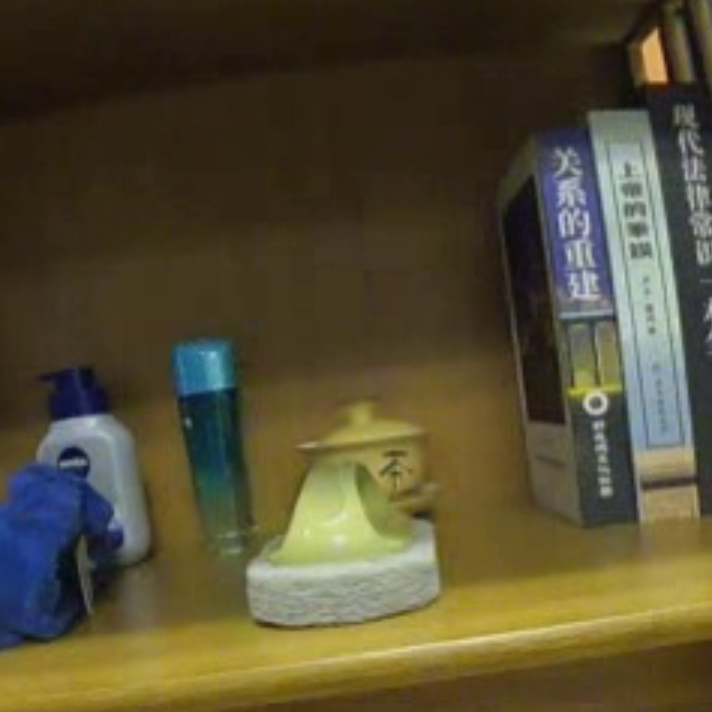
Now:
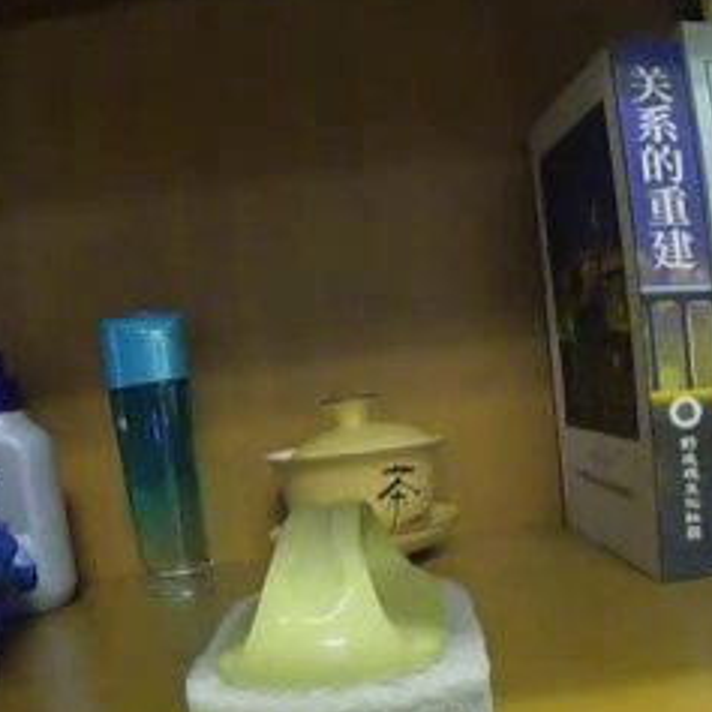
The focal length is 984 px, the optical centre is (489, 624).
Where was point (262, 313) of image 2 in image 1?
[291, 337]
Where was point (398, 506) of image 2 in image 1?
[394, 480]
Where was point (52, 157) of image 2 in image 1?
[123, 215]
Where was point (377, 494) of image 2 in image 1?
[377, 469]
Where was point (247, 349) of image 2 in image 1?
[281, 365]
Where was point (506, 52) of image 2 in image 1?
[475, 123]
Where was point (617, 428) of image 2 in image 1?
[552, 417]
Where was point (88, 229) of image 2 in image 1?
[154, 273]
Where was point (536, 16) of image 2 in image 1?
[498, 92]
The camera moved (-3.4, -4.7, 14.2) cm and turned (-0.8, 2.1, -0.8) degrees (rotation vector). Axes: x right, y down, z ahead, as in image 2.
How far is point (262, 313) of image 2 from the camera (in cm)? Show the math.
Match in image 1: (291, 337)
Lens distortion: too large to triangulate
Depth ≈ 48.4 cm
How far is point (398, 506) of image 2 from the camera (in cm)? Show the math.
Match in image 1: (394, 480)
Lens distortion: too large to triangulate
Depth ≈ 44.4 cm
